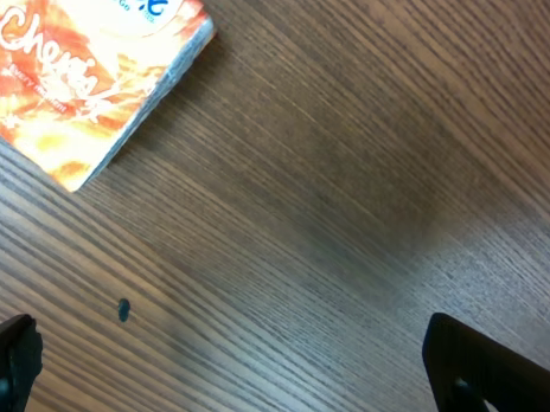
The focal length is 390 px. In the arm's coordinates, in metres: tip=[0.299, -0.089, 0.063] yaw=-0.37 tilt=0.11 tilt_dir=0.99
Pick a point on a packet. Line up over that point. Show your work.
Packet: at (81, 51)
Spot straight below the gripper: (227, 218)
Error right in the image ≈ -0.045 m
Error up in the image ≈ 0.066 m
Image right, in the arm's axes = (cos(yaw), sin(yaw)) = (cos(-0.37), sin(-0.37)) = (0.932, -0.362)
Image up, in the arm's axes = (-sin(yaw), cos(yaw)) = (0.362, 0.932)
Move = error right * image right + error up * image up = -0.045 * (0.932, -0.362) + 0.066 * (0.362, 0.932) = (-0.018, 0.078) m
Goal = tip + move = (0.299, -0.089) + (-0.018, 0.078) = (0.281, -0.011) m
Distance to move = sqrt((-0.018)^2 + 0.078^2) = 0.080 m
Lined up already (within 0.02 m)? 0.080 >= 0.02, so no
